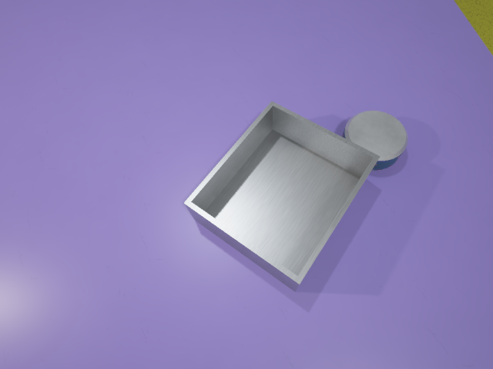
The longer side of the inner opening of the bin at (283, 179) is 0.175 m.
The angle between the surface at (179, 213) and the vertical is 90 deg.
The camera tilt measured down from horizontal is 64 deg.
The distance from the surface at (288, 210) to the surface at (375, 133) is 0.161 m.
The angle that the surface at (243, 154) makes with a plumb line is 0 deg.
